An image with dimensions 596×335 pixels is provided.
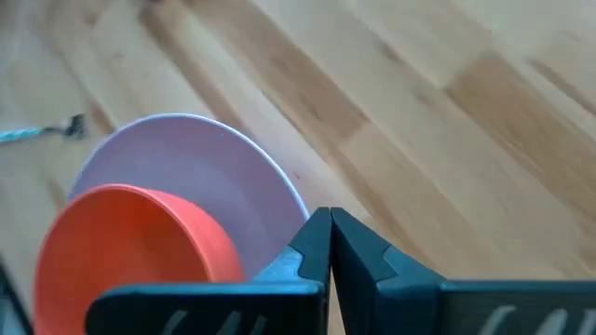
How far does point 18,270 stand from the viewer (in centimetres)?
34.2

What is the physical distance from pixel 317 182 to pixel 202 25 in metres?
0.171

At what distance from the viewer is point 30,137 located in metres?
0.340

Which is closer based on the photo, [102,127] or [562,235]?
[562,235]

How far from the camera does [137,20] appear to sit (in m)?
0.288

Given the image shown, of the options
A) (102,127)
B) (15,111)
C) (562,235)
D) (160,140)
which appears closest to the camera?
(562,235)

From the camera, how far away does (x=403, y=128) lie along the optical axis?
20.4 centimetres

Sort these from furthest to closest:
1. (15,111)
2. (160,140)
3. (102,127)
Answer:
(15,111)
(102,127)
(160,140)

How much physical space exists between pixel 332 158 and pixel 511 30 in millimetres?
137

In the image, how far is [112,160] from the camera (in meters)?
0.255

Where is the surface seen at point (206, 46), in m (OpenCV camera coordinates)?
(-0.084, -0.105, 0.260)

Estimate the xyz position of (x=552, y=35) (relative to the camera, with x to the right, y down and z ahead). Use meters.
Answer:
(0.147, -0.078, 0.176)

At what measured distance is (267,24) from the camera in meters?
0.240

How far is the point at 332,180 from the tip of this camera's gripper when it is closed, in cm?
11.2

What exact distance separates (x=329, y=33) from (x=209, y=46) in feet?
0.350

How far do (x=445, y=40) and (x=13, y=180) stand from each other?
46.9cm

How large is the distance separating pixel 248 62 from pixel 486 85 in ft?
0.568

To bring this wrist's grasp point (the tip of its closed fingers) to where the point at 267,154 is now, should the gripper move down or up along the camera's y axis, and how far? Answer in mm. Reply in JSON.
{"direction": "up", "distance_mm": 29}

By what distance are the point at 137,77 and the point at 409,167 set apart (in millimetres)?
259

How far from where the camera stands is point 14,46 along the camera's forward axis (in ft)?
1.159

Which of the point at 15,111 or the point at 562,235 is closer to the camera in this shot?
the point at 562,235

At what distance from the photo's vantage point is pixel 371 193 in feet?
0.692

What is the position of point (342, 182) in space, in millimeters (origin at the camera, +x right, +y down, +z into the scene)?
(28, 11, 218)

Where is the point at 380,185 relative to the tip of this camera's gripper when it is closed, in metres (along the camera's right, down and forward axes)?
(0.043, -0.006, 0.100)

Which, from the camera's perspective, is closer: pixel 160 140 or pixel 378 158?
pixel 378 158

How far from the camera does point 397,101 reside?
0.675 feet

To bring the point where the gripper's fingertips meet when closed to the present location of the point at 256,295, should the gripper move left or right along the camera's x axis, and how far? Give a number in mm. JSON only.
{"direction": "left", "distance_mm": 16}
